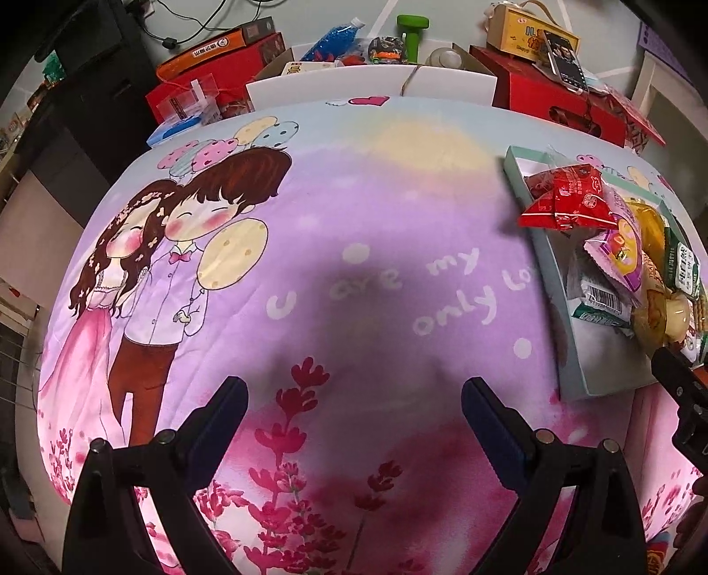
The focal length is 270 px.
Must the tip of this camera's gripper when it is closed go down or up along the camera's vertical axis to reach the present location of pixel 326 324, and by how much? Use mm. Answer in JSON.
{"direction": "up", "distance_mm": 22}

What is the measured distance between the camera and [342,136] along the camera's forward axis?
259mm

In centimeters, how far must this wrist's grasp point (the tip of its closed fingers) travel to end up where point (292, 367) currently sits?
5.0

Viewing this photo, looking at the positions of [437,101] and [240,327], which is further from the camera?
[437,101]

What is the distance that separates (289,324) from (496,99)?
540mm

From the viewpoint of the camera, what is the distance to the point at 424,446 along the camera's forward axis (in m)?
0.136

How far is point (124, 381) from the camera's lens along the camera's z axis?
16.7 centimetres

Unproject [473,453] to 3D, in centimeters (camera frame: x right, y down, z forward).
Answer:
(7.0, 8.6, 13.0)

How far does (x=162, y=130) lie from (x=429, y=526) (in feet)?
2.294

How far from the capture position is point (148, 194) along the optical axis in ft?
0.847

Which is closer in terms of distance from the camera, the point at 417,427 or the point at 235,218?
the point at 417,427

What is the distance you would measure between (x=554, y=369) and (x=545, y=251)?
0.277ft

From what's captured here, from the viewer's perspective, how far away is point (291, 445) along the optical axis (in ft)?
0.469

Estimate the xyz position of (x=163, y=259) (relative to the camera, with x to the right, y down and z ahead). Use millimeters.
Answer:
(-181, -43, 211)

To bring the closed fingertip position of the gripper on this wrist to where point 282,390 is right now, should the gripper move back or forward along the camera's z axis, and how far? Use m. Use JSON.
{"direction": "forward", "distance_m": 0.027}

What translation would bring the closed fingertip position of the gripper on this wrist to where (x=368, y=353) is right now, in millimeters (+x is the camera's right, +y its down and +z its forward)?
(10, -5, 32)

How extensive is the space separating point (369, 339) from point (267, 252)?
10.3cm

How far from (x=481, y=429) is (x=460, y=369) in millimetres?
66

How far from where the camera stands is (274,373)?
0.534 feet

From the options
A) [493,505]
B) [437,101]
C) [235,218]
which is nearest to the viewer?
[493,505]

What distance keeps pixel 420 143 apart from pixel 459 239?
13.1cm

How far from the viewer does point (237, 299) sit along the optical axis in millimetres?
186

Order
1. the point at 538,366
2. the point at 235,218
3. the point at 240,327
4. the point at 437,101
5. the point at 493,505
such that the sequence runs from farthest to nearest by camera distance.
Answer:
the point at 437,101 > the point at 235,218 > the point at 240,327 > the point at 538,366 > the point at 493,505

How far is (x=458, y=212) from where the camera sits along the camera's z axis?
0.201 meters

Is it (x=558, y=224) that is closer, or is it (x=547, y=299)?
(x=558, y=224)

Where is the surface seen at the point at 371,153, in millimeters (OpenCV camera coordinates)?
(19, -151, 242)

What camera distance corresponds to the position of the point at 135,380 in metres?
0.167
